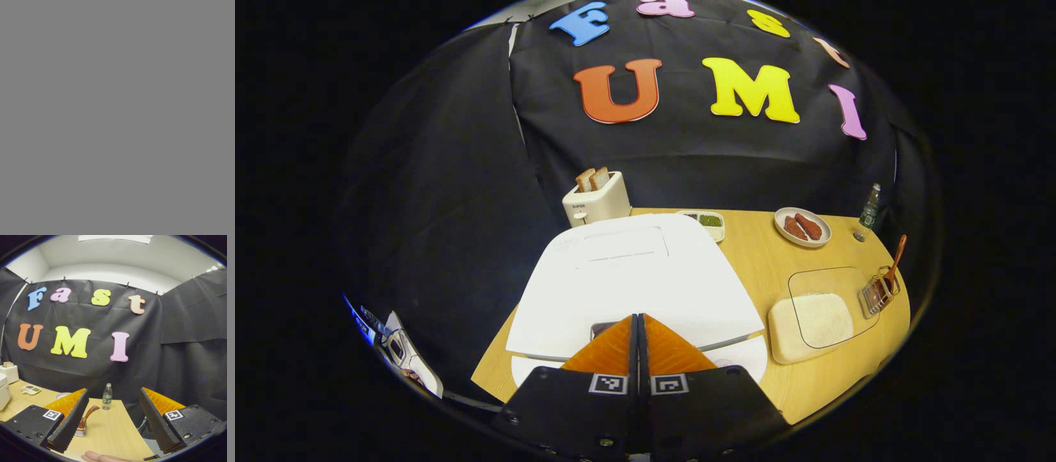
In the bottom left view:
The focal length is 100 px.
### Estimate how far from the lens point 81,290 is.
89.4cm

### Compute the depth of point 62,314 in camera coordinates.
86.5cm

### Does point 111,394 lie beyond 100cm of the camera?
no

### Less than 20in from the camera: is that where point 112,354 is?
no

